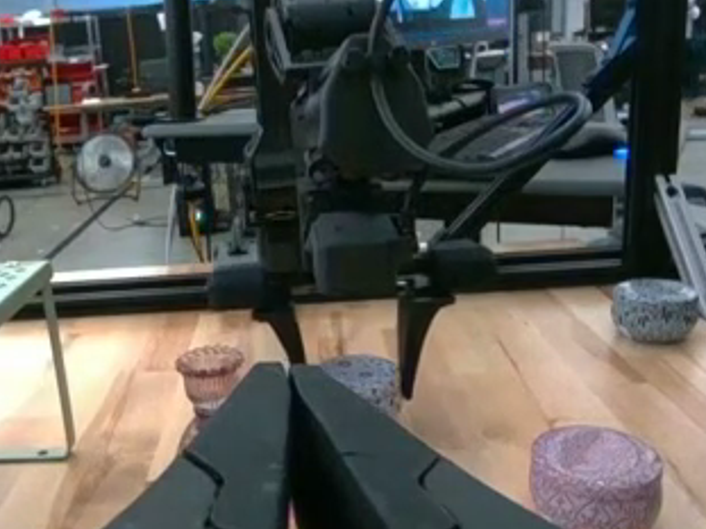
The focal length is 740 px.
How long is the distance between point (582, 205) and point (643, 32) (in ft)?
0.872

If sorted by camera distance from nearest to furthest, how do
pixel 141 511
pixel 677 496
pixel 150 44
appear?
pixel 141 511
pixel 677 496
pixel 150 44

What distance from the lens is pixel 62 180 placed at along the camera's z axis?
439.3 cm

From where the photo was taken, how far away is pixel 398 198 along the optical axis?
1.516ft

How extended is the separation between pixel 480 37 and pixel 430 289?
1052 mm

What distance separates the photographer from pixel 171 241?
3252mm

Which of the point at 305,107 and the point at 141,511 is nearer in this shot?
the point at 141,511

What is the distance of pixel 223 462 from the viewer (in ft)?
0.235

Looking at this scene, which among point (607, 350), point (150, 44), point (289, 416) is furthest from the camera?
point (150, 44)

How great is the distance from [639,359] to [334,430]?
23.90 inches

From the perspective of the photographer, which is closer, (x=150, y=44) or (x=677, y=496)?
(x=677, y=496)

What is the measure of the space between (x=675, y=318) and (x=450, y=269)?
26.5cm

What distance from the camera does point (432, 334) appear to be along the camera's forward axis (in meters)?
0.693

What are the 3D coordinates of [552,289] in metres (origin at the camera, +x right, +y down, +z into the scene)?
(0.199, 0.026, 0.805)

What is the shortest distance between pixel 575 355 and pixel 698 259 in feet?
0.597

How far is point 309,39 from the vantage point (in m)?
0.464

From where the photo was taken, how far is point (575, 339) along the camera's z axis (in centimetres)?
68.3

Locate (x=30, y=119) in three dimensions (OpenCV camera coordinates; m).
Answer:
(-1.978, -0.897, 4.247)

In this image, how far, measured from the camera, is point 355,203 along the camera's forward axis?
45.6 cm

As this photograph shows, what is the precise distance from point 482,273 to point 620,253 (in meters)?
0.379

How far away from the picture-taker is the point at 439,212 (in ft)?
3.469

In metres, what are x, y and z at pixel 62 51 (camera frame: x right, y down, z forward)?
(-1.767, -1.304, 4.238)

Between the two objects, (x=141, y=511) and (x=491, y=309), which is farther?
(x=491, y=309)
